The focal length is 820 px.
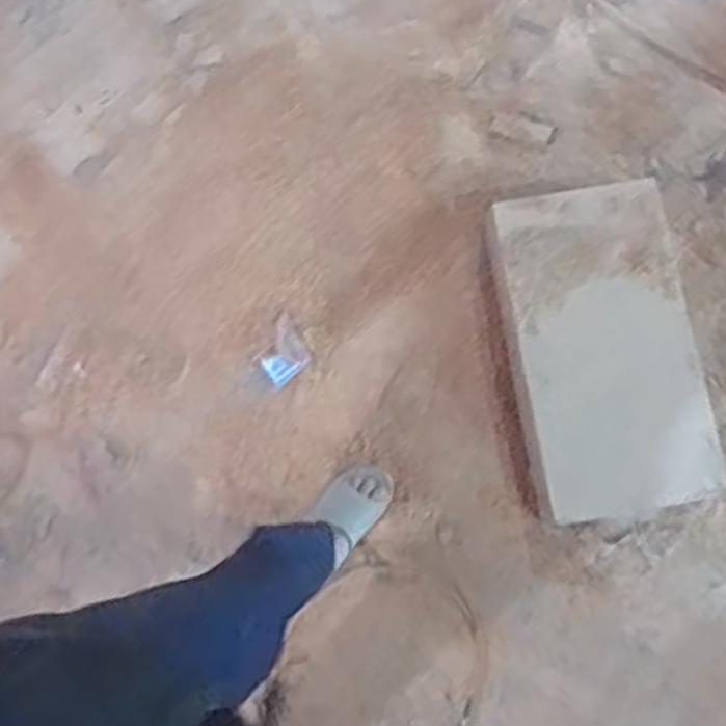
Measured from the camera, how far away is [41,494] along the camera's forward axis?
141.8 cm

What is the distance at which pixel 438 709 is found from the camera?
134.5 cm

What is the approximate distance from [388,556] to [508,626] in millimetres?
228

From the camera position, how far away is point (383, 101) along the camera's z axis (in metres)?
1.541

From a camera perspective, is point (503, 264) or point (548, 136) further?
point (548, 136)

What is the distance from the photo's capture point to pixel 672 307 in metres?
1.316

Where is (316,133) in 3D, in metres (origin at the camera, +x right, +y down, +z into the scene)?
(-0.087, -0.429, 1.520)

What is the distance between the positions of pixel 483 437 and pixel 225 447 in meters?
0.442

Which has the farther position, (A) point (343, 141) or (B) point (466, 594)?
(A) point (343, 141)

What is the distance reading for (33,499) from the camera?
1.420 m

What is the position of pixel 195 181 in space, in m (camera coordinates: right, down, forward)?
(-0.308, -0.335, 1.506)

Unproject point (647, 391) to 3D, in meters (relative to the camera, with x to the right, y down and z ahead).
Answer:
(0.456, 0.045, 1.303)

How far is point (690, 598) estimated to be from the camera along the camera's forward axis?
1.366 m

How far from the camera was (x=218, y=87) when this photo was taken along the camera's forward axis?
154.3 centimetres

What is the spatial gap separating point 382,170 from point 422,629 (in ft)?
2.660

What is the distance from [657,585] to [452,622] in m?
0.349

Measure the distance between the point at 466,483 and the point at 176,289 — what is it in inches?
24.38

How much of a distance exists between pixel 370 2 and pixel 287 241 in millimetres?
530

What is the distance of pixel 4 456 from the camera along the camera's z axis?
1422 millimetres

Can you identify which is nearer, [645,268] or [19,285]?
[645,268]

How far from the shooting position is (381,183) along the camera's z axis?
4.909 feet
